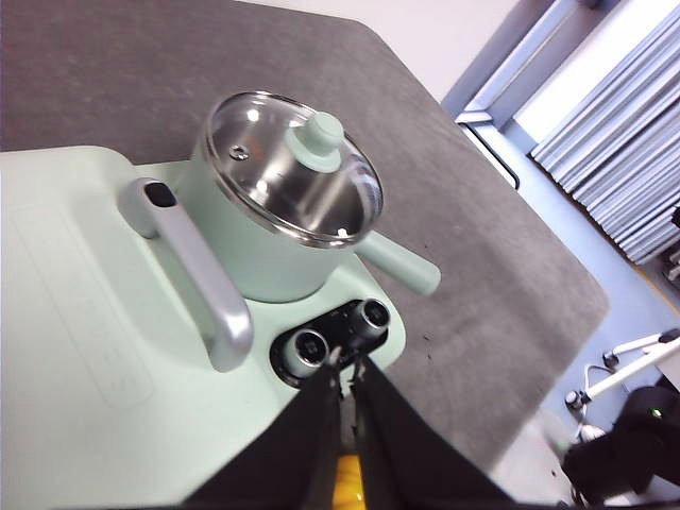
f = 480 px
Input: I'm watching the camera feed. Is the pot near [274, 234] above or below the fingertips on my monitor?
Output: In the picture, the pot near [274, 234] is above the fingertips.
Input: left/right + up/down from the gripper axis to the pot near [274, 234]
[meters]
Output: It's 0.052 meters left and 0.033 meters down in the gripper's frame.
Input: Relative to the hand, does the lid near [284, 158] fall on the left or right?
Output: Left, judging by the image.
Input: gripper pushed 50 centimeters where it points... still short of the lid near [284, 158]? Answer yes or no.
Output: No.
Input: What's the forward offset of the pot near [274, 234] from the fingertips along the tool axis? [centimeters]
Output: The pot near [274, 234]: 21.6 centimeters.
